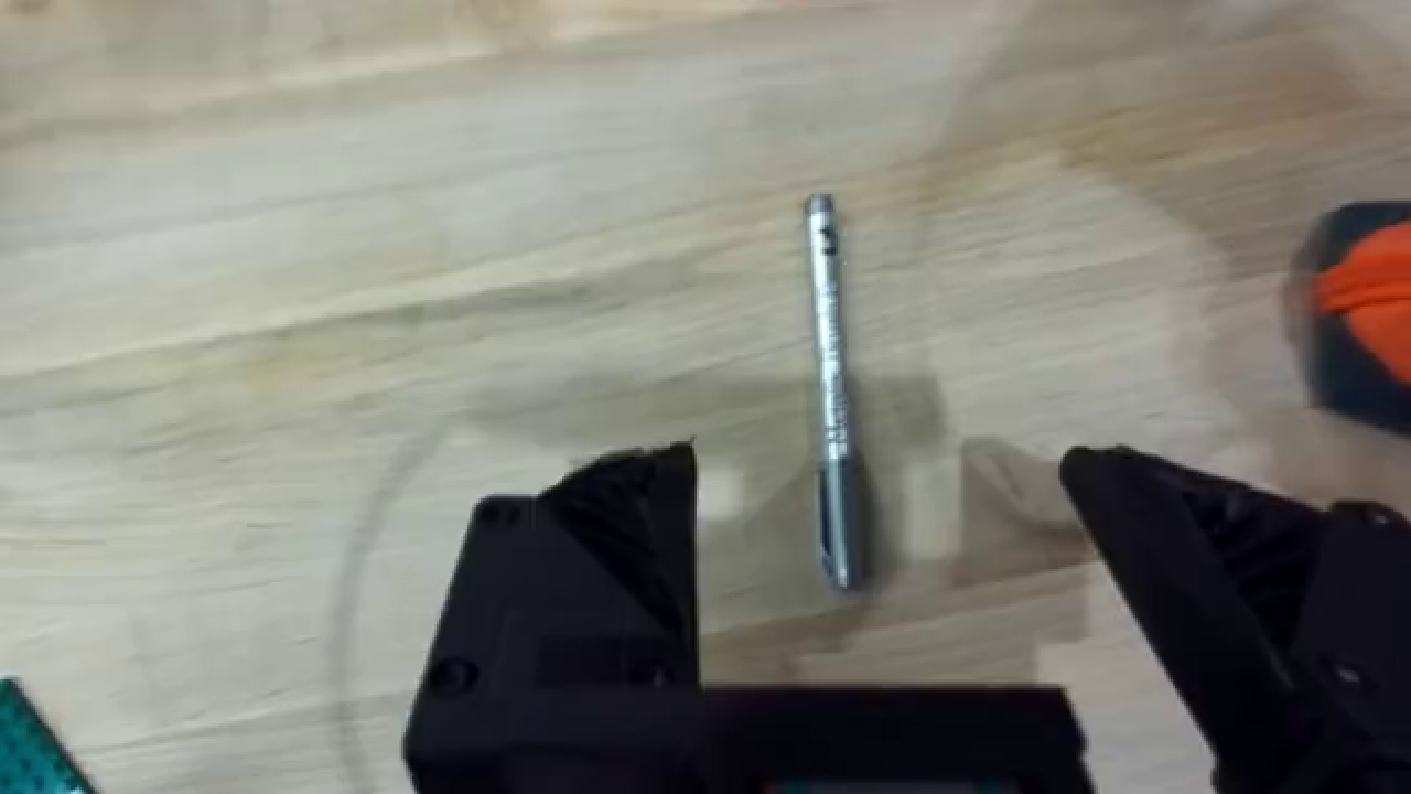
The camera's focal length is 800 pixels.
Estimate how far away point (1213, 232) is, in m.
0.30
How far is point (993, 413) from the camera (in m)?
0.29
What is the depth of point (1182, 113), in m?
0.31
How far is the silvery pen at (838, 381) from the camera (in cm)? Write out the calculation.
Real span ≈ 14.3 cm
Edge pixels: (830, 194), (848, 591)
Span in pixels = √((848 - 830)² + (591 - 194)²) = 397 px
Distance from the camera = focal length × real span / span in pixels = 800 × 14.3 / 397 = 28.8 cm
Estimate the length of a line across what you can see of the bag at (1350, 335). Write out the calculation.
Real span ≈ 8.1 cm
Edge pixels: (1350, 204), (1350, 417)
Span in pixels = 417 - 204 = 213 px
